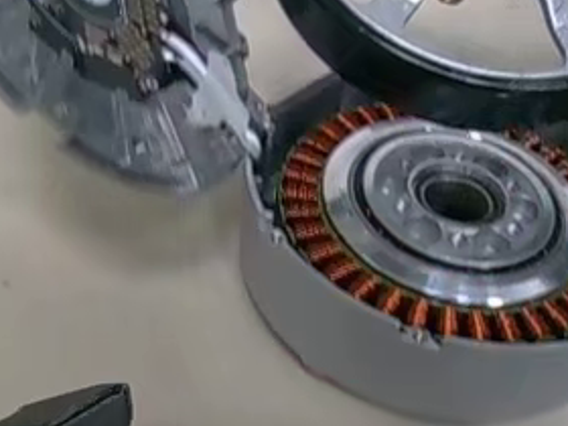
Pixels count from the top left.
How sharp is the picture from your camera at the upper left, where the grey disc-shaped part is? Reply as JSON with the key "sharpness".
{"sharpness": "blurry"}

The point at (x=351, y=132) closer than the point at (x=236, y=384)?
Nope.

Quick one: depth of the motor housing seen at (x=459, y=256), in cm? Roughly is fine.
About 14 cm.

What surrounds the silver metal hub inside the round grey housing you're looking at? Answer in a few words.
a ring of copper windings

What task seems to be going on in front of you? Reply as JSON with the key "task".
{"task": "assembling or disassembling a motor"}

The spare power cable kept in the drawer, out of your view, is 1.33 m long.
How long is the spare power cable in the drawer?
The spare power cable is 1.33 m long.

